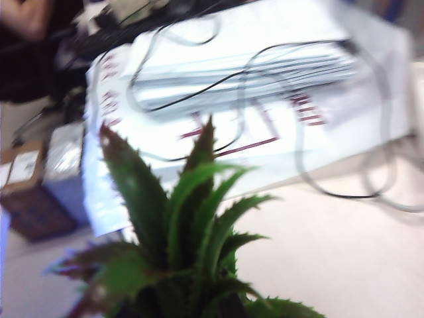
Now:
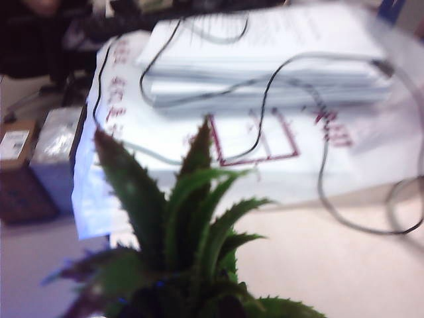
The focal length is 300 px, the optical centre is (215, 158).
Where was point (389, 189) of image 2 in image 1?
[362, 157]
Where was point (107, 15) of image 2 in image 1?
[91, 32]
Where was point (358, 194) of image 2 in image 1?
[335, 165]
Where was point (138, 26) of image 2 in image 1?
[122, 40]
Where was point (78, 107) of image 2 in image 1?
[80, 123]
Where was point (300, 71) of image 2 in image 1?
[271, 62]
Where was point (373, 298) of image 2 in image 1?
[353, 252]
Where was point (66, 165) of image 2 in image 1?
[76, 179]
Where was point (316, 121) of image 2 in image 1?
[291, 105]
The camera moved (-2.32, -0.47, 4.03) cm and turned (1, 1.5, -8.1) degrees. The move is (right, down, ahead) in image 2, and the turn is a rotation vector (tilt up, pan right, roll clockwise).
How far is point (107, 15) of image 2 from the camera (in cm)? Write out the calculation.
Same point in image 1: (91, 32)
Lens distortion: small
With the camera's turn undone = (91, 32) rotated by (-1, -1.5, 8.1) degrees = (102, 20)
Parallax in x = 102 - 107 = -5 px, too small to triangulate
Estimated depth ~ 63.3 cm
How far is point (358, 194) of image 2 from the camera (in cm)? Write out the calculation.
Same point in image 1: (335, 165)
Lens distortion: small
With the camera's turn undone = (335, 165) rotated by (-1, -1.5, 8.1) degrees = (324, 186)
Parallax in x = 324 - 358 = -34 px
Pixels from centre = 324 - 215 = 109 px
Depth = (focal length * move right - pixels from centre * move ahead) / parallax = (300 * (-2.32) - 109 * 4.03) / (-34) = (-696 - 439.27) / (-34) = -1135.27 / (-34) = 33.4 cm
